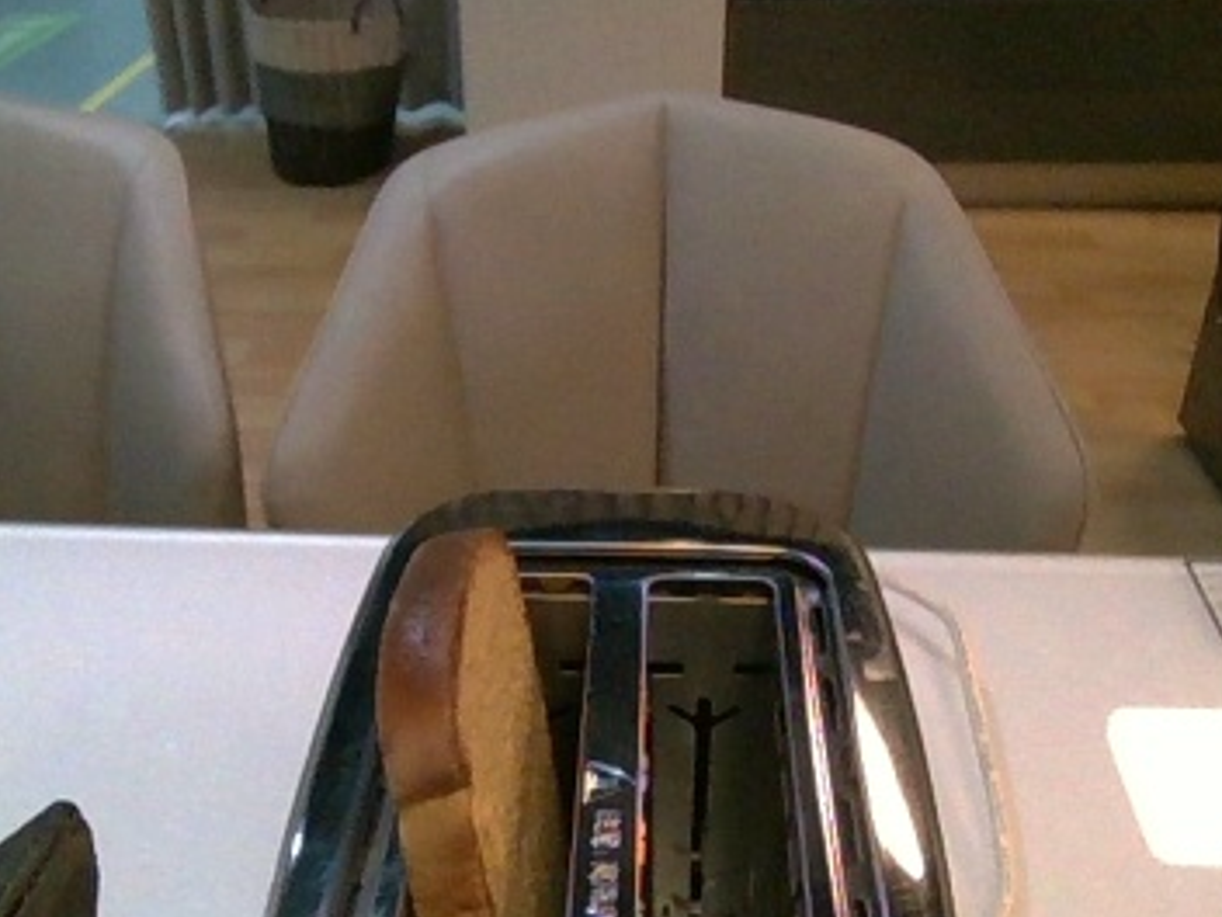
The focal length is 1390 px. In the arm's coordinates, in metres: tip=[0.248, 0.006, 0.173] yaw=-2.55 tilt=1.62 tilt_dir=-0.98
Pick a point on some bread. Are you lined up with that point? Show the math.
Bread: at (470, 745)
Spot straight below the gripper: below the picture
Offset right in the picture ≈ -0.030 m
Offset up in the picture ≈ 0.178 m
Picture right, in the arm's axes = (cos(yaw), sin(yaw)) = (cos(-2.55), sin(-2.55)) = (-0.830, -0.558)
Picture up, in the arm's axes = (-sin(yaw), cos(yaw)) = (0.558, -0.830)
Move = offset right × picture right + offset up × picture up = -0.030 × (-0.830, -0.558) + 0.178 × (0.558, -0.830) = (0.124, -0.131) m
New position = tip + move = (0.248, 0.006) + (0.124, -0.131) = (0.372, -0.125) m
Length of the move = √(0.124² + (-0.131)²) = 0.180 m
Lined up (within 0.02 m)? 0.180 ≥ 0.02, so no
